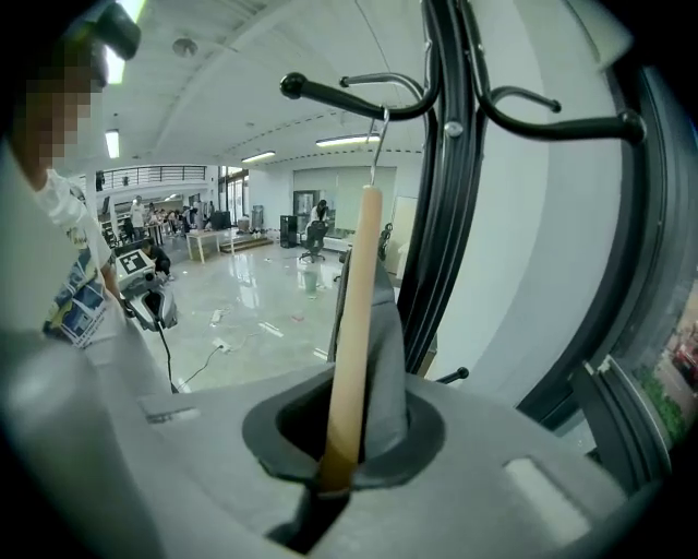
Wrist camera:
What distance is pixel (331,210) from the camera at?
445 centimeters

Based on this photo, what's the distance between pixel (293,289) and pixel (348,188)?
313 centimeters

What's the range from the camera to pixel (262,351)?
141 centimeters

